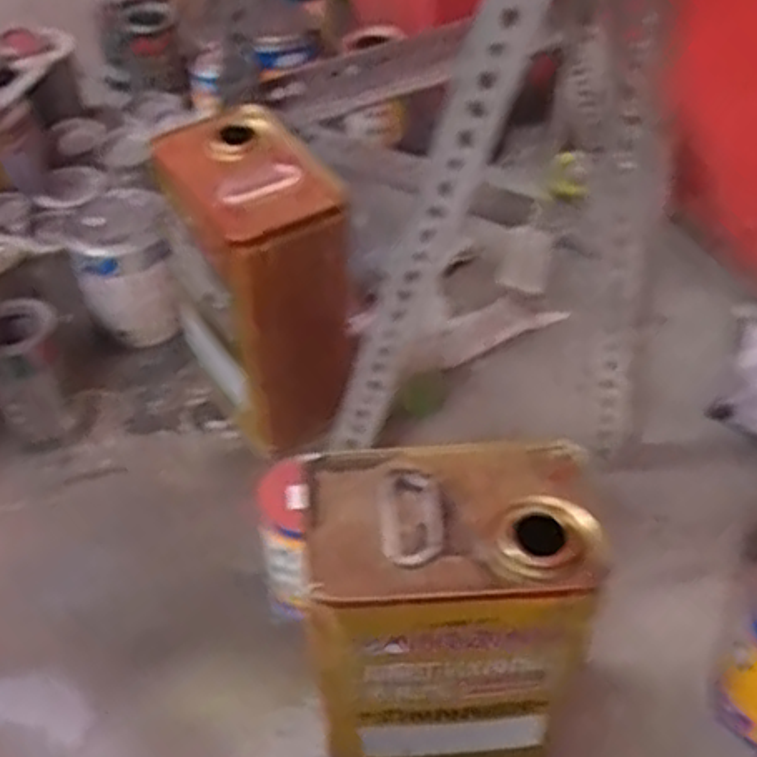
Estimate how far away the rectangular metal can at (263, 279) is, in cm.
86.0
